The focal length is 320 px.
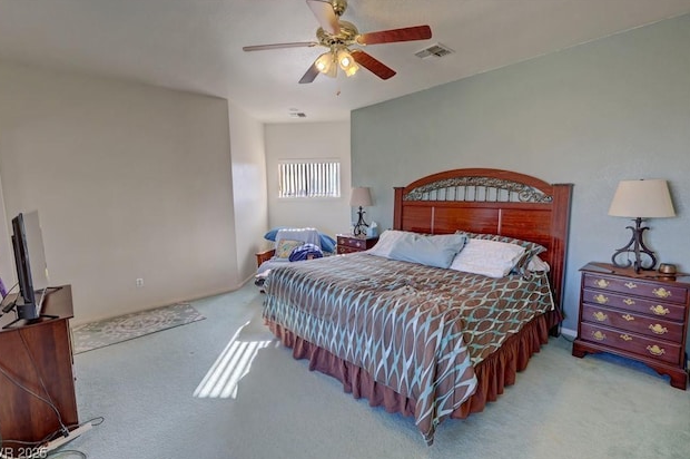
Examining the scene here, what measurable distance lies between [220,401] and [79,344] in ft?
6.29

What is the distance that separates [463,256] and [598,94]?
1837 millimetres

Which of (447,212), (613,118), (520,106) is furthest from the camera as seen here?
(447,212)

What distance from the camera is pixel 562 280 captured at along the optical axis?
3.19 metres

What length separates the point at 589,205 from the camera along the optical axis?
9.86 ft

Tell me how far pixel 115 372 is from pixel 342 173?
4.51 metres

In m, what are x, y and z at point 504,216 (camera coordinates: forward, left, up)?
(3.48, -1.70, 0.14)

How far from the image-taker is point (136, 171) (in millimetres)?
3886

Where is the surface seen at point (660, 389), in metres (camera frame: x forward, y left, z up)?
(2.38, -2.28, -1.16)

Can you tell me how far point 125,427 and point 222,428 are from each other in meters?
0.62

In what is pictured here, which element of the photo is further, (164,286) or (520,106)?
(164,286)

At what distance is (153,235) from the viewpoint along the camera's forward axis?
13.3 ft

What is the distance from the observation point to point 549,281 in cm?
318

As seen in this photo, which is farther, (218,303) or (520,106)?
(218,303)

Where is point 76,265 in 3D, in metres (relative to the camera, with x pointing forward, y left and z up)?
(3.56, 2.98, -0.40)

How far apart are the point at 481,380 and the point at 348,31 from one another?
2418 millimetres

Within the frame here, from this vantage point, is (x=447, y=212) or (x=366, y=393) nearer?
(x=366, y=393)

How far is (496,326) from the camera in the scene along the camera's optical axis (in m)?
2.28

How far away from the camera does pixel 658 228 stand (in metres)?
2.67

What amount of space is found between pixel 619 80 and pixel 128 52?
4310mm

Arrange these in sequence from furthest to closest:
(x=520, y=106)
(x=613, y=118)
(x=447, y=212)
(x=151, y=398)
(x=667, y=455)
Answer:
(x=447, y=212) → (x=520, y=106) → (x=613, y=118) → (x=151, y=398) → (x=667, y=455)

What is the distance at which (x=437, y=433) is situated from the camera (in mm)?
1973

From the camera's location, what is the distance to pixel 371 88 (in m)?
4.02
